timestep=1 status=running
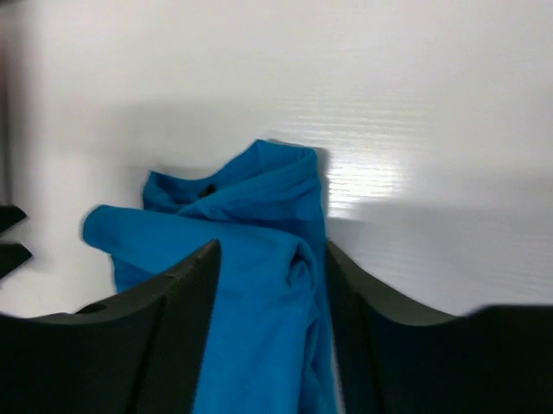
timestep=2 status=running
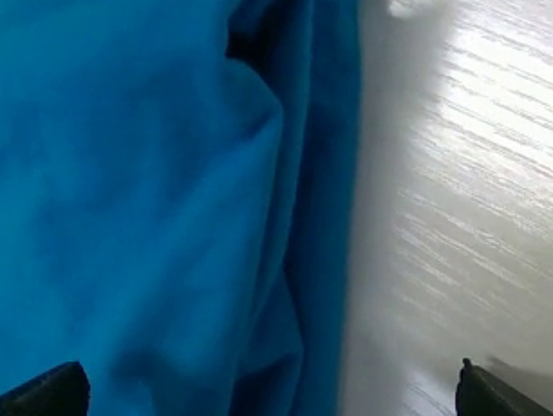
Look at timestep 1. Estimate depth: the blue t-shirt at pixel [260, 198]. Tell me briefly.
Close to 21.6 centimeters.
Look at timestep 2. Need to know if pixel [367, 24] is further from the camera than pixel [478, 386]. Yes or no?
yes
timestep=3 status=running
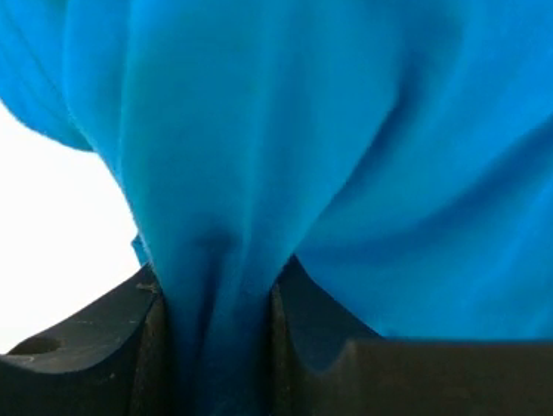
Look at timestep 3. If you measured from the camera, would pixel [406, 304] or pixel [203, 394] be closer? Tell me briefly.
Pixel [203, 394], it seems.
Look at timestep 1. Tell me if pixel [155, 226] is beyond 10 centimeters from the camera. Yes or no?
yes
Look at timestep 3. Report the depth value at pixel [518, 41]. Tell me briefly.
Somewhere near 20.6 centimeters.
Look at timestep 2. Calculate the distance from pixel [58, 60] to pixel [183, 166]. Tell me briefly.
approx 3.2 centimeters
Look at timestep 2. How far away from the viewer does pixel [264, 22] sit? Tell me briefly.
Roughly 13.9 centimeters.
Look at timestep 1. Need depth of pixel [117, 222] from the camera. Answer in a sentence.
It's roughly 25.6 centimeters from the lens.
